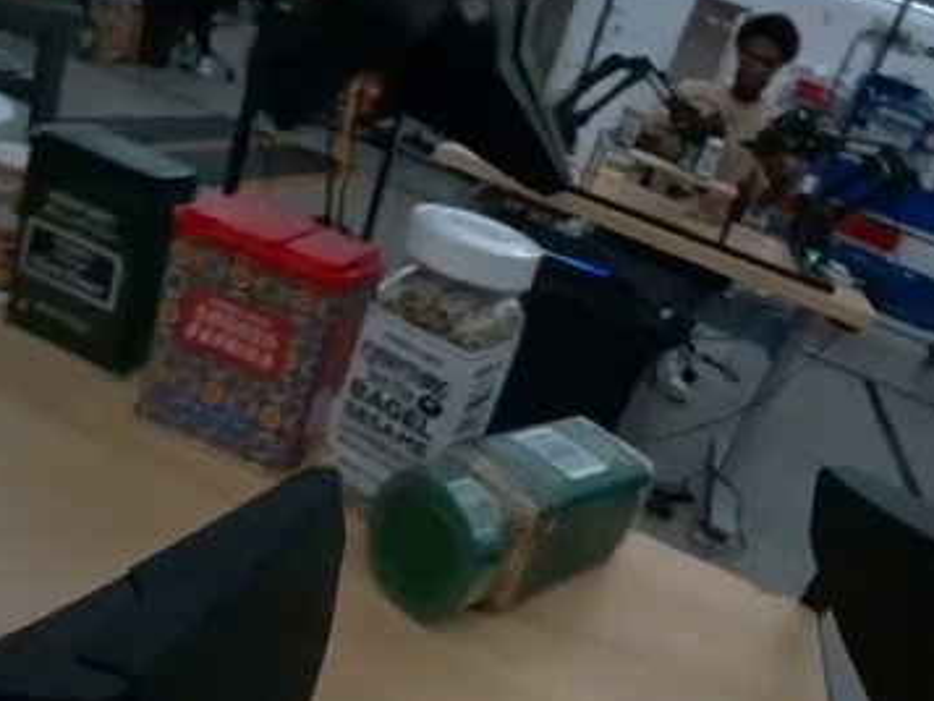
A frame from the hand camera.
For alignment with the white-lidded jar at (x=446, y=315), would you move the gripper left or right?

left

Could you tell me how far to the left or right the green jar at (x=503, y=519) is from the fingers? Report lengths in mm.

left 8 mm

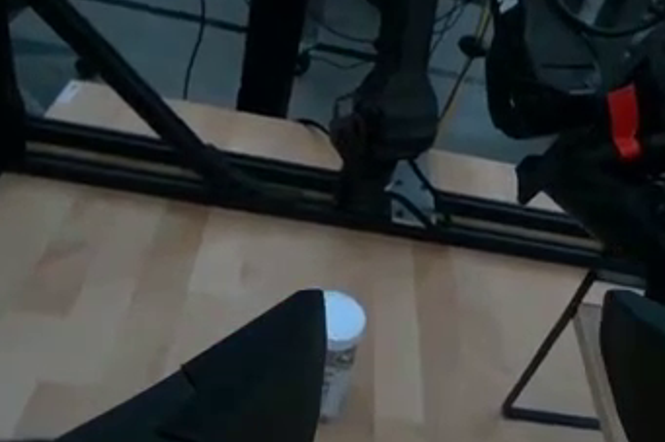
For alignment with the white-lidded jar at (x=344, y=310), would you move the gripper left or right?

left

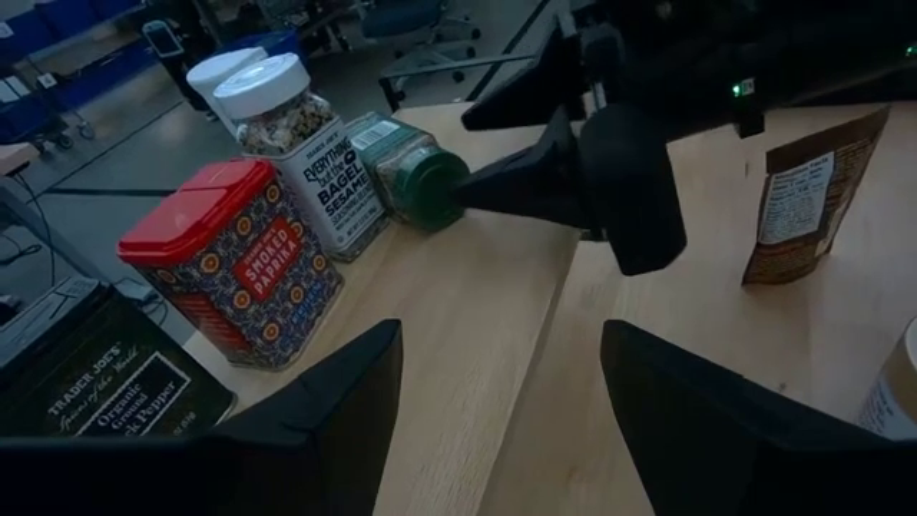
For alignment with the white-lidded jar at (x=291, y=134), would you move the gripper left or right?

left

